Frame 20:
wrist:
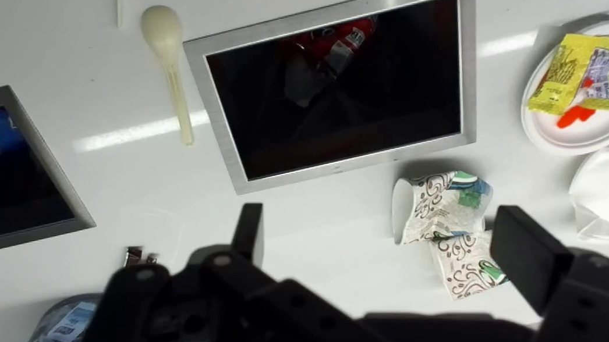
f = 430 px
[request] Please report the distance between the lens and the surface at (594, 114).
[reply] 485 mm
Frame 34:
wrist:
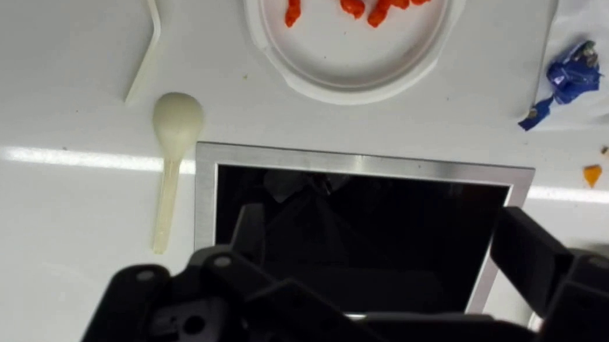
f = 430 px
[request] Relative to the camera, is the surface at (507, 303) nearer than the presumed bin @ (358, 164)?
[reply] no
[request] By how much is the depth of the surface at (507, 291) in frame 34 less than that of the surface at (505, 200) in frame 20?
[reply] 120 mm
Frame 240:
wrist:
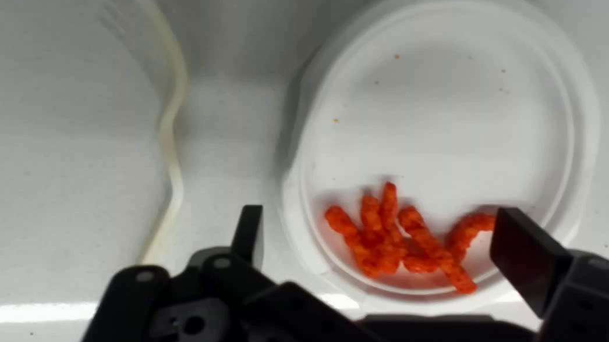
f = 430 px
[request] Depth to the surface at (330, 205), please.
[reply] 196 mm
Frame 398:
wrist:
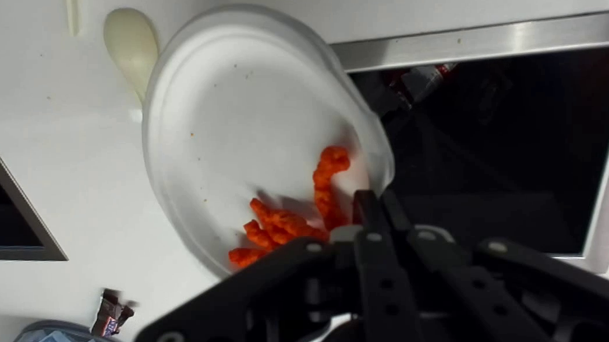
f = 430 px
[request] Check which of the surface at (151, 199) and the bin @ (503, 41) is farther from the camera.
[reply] the surface at (151, 199)
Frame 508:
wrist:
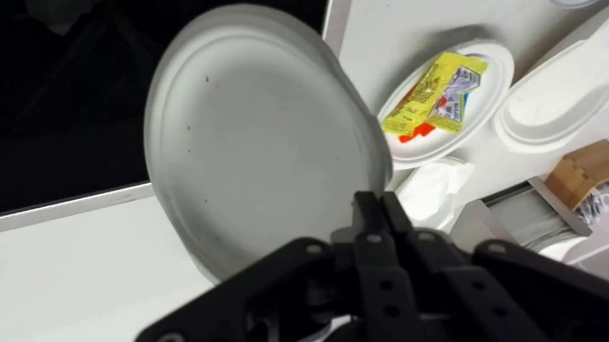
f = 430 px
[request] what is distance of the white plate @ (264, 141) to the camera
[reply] 201 mm
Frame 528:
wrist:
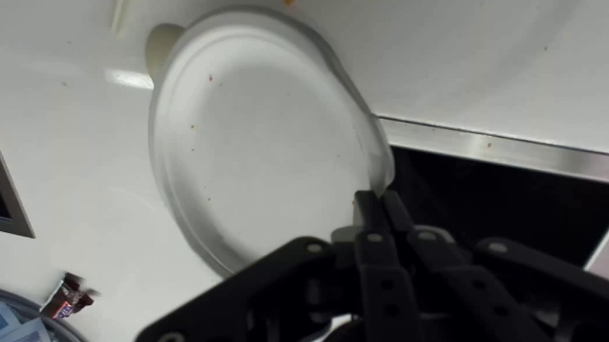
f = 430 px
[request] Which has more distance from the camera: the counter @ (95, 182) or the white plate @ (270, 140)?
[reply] the counter
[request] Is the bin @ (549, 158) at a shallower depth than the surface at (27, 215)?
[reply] yes
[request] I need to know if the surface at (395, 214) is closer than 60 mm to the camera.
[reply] no
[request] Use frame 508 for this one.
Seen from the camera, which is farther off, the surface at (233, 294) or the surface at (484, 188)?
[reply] the surface at (484, 188)
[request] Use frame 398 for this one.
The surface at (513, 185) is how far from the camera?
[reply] 287 mm
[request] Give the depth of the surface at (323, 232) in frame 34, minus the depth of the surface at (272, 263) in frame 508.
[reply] 276 mm
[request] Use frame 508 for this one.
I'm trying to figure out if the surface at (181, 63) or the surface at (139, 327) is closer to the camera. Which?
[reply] the surface at (181, 63)
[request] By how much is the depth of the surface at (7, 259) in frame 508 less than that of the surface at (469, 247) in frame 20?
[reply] 227 mm
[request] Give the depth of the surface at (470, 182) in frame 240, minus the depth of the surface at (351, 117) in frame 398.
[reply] 36 mm
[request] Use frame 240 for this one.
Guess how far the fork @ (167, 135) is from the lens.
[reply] 169 mm
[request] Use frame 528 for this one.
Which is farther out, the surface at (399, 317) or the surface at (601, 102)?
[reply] the surface at (601, 102)
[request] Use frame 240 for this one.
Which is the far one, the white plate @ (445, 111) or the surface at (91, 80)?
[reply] the white plate @ (445, 111)
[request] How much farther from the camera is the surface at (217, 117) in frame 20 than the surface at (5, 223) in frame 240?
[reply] 290 mm
